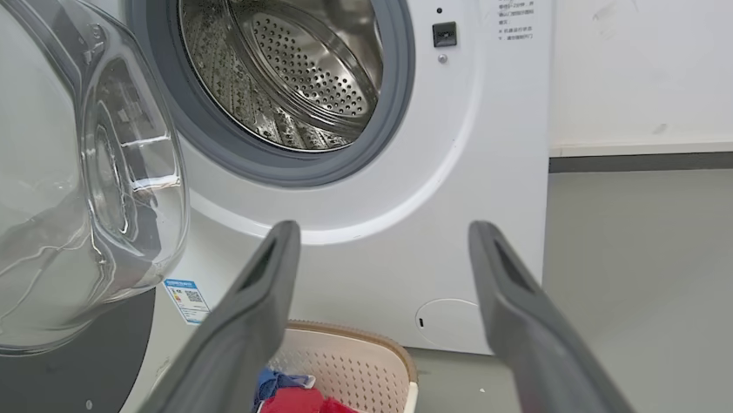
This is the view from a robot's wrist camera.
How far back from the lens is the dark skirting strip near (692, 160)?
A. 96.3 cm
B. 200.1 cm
A
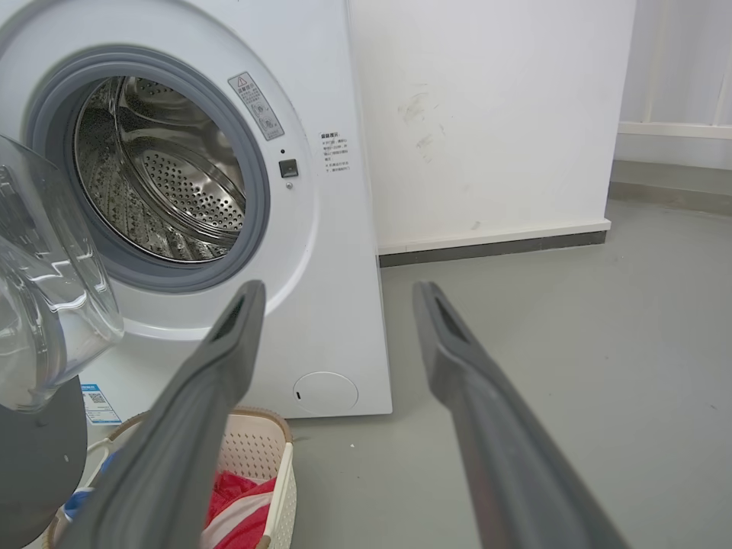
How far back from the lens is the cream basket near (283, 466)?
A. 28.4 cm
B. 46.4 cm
B
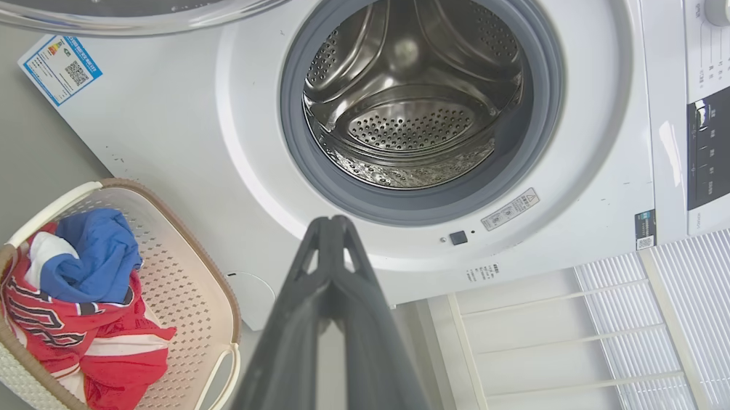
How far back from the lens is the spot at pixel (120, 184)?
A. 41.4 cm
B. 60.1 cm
A
